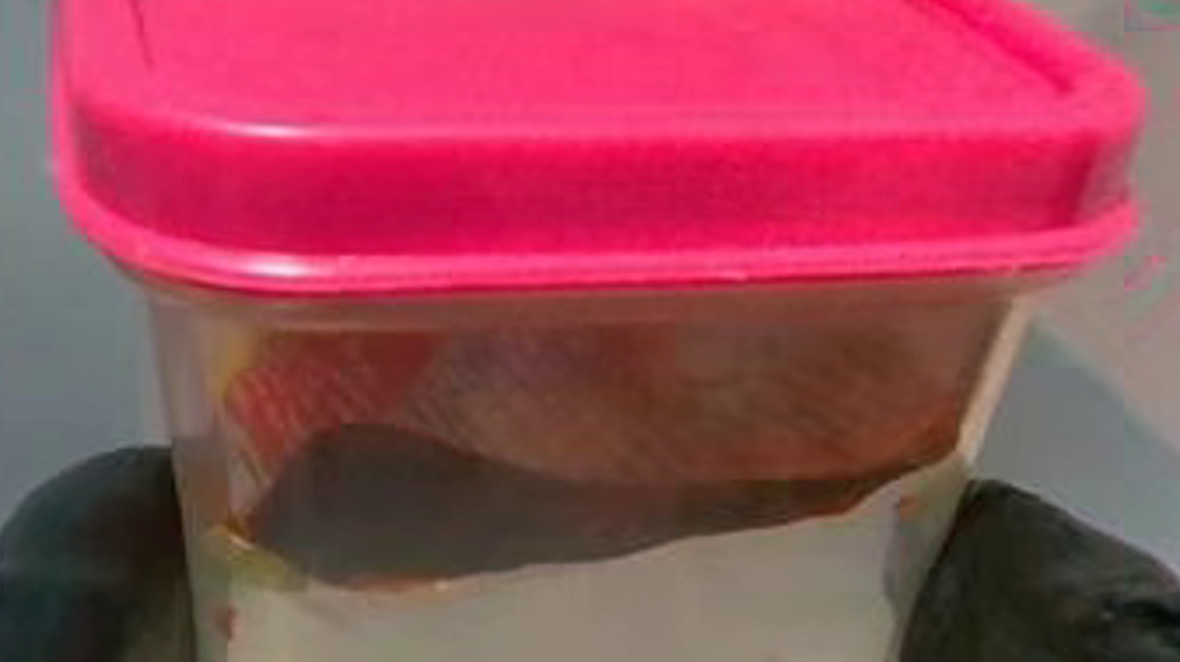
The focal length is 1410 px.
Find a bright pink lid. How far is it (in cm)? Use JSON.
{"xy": [386, 47], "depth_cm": 7.8}
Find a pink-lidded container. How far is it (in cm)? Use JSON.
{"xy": [586, 211], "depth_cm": 6.9}
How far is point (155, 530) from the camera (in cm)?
8.8
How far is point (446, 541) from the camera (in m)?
0.09
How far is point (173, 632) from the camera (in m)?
0.09
